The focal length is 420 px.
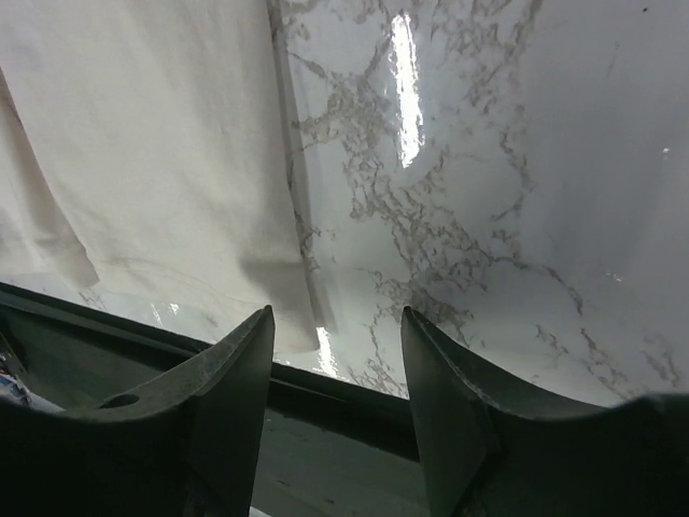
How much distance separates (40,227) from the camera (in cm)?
22.8

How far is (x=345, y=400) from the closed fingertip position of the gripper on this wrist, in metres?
0.067

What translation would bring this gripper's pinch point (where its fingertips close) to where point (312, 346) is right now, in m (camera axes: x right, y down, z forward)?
(-0.010, 0.015, 0.027)

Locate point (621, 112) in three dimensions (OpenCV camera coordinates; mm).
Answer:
(62, -33, 92)

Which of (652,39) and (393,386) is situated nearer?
(652,39)

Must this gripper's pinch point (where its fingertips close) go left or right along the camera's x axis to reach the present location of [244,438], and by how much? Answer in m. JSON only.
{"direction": "left", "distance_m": 0.022}

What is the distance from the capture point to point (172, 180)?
17.0 cm

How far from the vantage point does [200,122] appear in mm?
150

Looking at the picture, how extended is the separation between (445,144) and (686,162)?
0.054 metres

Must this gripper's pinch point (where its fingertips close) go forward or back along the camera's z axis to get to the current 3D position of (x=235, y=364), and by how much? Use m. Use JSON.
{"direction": "back", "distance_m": 0.053}

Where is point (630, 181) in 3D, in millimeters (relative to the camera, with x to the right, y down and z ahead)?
(68, -18, 98)

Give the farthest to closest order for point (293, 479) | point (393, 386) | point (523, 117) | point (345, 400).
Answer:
point (293, 479)
point (345, 400)
point (393, 386)
point (523, 117)

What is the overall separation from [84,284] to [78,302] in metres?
0.058

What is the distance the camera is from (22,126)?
210mm

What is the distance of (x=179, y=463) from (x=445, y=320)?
0.330ft

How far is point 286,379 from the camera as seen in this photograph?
215 millimetres

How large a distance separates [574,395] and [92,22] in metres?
0.213

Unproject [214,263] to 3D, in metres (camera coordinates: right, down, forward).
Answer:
(-0.055, 0.002, 0.181)

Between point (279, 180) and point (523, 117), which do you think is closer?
point (523, 117)

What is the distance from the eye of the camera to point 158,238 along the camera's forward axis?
19.4cm

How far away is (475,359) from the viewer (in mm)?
98

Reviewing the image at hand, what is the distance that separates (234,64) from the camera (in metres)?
0.133

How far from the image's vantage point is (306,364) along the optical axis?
0.195 meters

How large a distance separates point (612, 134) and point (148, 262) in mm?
198

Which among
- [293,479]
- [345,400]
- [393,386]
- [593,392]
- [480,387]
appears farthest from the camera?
[293,479]

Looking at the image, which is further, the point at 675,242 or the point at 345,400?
the point at 345,400

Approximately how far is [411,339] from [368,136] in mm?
63
